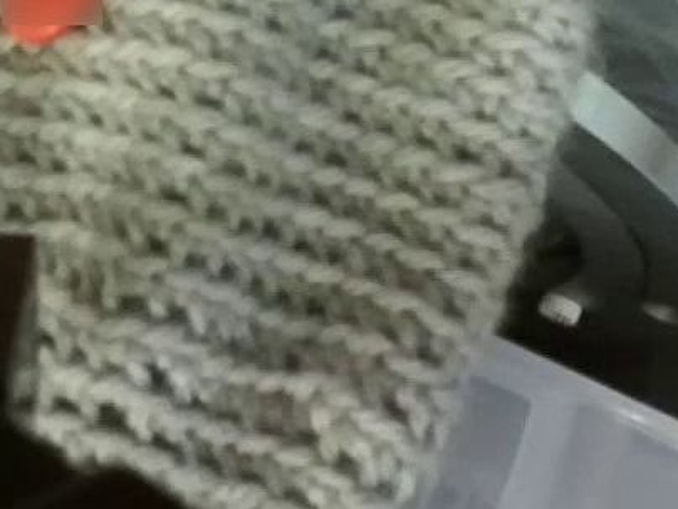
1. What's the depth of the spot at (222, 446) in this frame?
16.3 cm
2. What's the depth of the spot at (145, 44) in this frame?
16.1 cm
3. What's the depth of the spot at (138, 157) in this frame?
16.1 cm
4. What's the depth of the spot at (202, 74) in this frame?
16.0 cm
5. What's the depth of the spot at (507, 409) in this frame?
19.2 cm
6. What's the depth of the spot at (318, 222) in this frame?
16.2 cm
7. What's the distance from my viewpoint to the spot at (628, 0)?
19.7 cm
